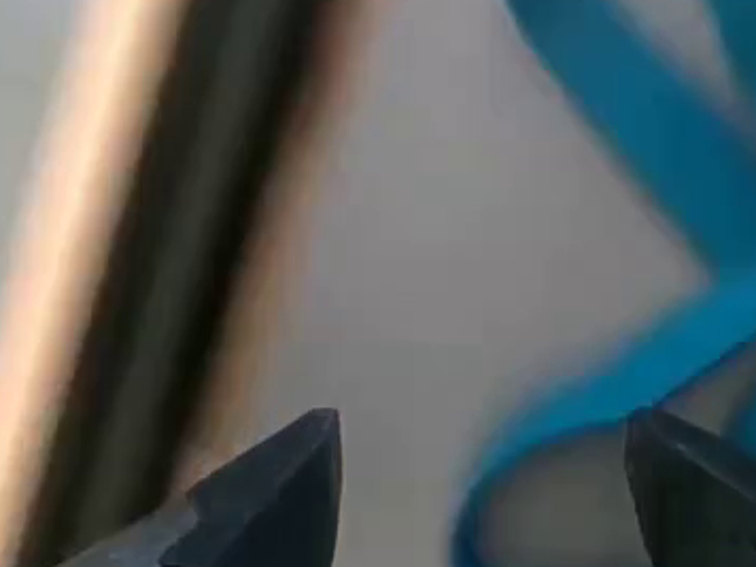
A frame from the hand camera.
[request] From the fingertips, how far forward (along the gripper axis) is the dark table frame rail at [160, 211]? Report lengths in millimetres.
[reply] 18
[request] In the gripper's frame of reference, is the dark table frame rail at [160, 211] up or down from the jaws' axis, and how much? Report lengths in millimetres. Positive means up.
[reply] 34
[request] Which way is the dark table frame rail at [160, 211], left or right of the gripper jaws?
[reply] left
